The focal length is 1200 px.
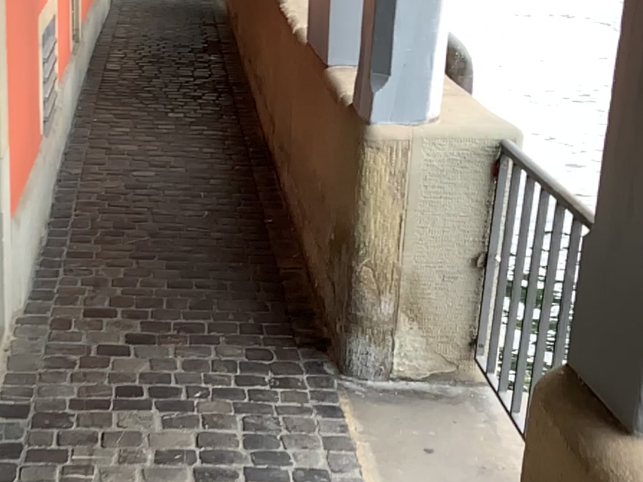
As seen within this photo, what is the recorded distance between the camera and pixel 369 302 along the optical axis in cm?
350

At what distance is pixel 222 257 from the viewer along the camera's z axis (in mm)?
4435

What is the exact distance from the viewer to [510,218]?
333 cm

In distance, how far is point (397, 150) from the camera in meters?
3.34

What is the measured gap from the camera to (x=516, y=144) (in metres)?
3.43

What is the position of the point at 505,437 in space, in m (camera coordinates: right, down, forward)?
(0.49, 0.53, 3.26)

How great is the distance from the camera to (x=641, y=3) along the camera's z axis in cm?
155

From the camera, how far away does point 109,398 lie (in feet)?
10.6

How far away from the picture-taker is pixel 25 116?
12.7 feet

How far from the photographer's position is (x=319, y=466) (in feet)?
9.78
